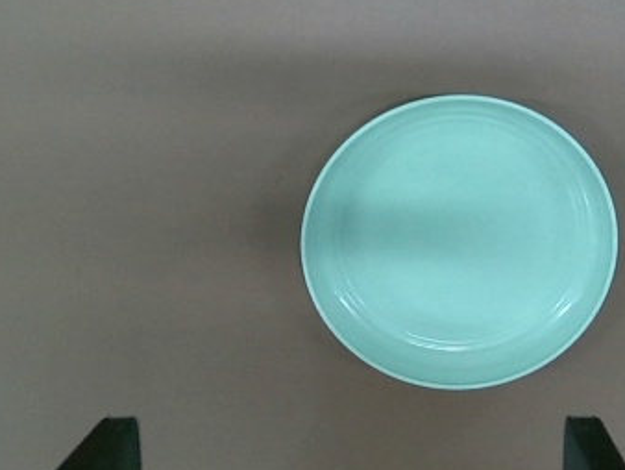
is pixel (415,304) closer than 30 cm to the camera
Return a boolean.
false
distance camera pixel (82,80)
(Unit: cm)
46.2 cm
depth from camera for the green plate near (461,245)
(Unit: cm)
46.5 cm
Estimate the camera's range to pixel (26,248). (Unit: cm)
51.0 cm
Depth of pixel (483,322) from the viewer? (Unit: cm)
48.1 cm
Checking: how far is pixel (230,63) from my camera right now? (Unit: cm)
44.6 cm
What's the straight distance from the green plate near (461,245) over to pixel (415,304)? (Unit: cm)
5.2 cm
